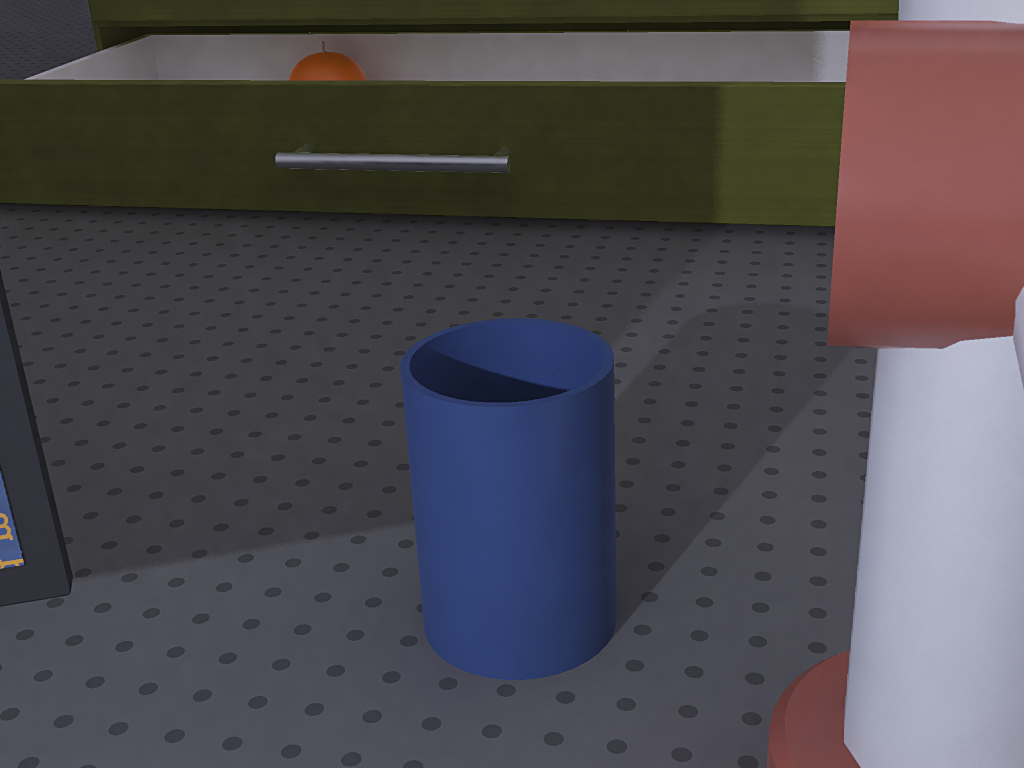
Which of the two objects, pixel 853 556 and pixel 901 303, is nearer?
pixel 901 303

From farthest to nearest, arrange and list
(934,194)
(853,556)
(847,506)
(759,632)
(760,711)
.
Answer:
(847,506), (853,556), (759,632), (760,711), (934,194)

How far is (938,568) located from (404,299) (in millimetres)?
496

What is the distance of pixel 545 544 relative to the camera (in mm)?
395

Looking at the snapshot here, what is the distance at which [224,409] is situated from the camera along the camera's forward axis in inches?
24.26

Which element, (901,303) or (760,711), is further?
(760,711)

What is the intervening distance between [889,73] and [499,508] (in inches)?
7.58

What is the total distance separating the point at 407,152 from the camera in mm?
850

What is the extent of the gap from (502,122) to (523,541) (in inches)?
19.20

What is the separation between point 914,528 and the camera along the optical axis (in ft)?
0.932

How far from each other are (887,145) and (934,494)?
0.272 feet

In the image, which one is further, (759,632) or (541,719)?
(759,632)

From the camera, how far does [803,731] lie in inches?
13.30

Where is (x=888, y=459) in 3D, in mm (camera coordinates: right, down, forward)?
(88, 18, 286)

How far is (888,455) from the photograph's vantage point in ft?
0.938

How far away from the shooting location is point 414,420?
39.3 cm

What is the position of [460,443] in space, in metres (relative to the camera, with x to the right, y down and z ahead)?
(-0.016, 0.018, 0.382)

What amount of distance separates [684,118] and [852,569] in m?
0.410

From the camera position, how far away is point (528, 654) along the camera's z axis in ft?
1.354

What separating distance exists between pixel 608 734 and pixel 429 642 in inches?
3.06

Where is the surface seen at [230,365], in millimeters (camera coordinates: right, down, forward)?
(-152, -10, 665)

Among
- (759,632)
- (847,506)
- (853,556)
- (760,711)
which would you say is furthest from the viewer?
(847,506)

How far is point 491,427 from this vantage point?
1.233ft
